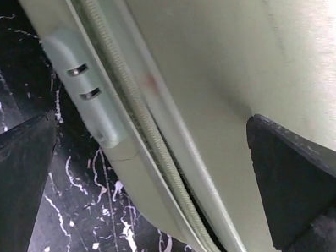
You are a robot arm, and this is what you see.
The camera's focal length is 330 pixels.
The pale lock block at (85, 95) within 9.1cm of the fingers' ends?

yes

